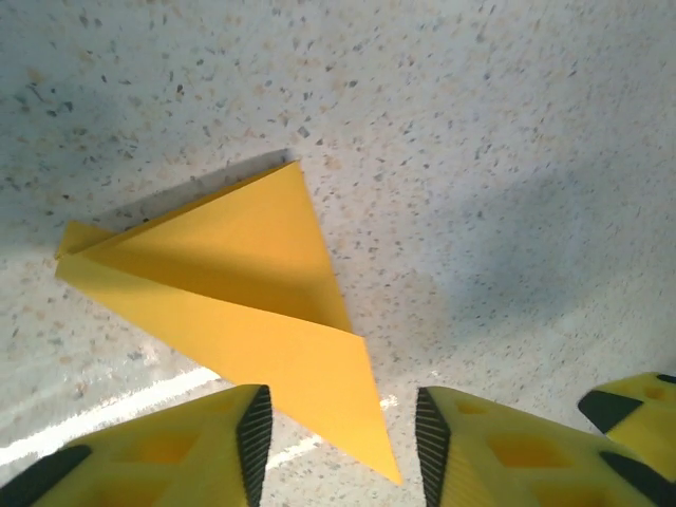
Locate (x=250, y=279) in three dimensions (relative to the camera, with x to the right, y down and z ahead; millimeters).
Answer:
(-32, 10, 153)

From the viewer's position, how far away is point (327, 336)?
0.180 meters

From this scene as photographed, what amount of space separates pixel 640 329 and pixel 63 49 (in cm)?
46.7

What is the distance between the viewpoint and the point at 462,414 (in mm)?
74

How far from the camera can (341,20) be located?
0.149 metres

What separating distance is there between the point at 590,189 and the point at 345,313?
0.201 meters

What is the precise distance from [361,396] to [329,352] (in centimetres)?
3.6

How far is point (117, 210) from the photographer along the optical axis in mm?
125

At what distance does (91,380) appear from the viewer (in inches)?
5.23

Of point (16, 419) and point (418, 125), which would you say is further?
point (418, 125)

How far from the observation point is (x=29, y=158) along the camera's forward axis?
0.111m

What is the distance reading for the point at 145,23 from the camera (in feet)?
0.385

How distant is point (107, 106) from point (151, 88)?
0.014 m

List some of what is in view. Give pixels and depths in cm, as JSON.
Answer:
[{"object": "paper plane", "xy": [243, 280], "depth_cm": 15.2}]

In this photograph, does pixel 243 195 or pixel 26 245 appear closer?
pixel 26 245

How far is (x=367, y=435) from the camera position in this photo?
21.0 cm

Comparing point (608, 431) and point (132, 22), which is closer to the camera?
point (132, 22)

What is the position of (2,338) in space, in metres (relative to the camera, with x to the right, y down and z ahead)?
(-0.097, 0.025, 0.117)
